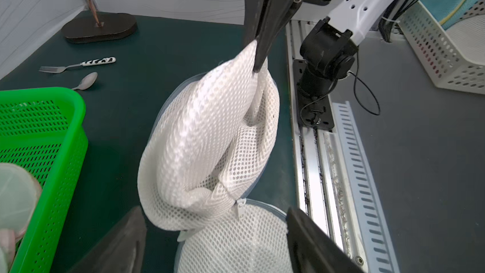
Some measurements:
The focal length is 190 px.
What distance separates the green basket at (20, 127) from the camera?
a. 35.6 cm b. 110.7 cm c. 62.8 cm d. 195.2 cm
a.
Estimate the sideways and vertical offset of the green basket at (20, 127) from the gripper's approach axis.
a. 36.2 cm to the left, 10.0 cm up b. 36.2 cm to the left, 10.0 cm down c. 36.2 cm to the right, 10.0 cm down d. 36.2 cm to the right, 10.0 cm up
b.
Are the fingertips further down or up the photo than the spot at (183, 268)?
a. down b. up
b.
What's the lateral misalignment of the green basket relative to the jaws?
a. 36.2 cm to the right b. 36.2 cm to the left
b.
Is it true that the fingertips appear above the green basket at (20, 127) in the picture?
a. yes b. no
b.
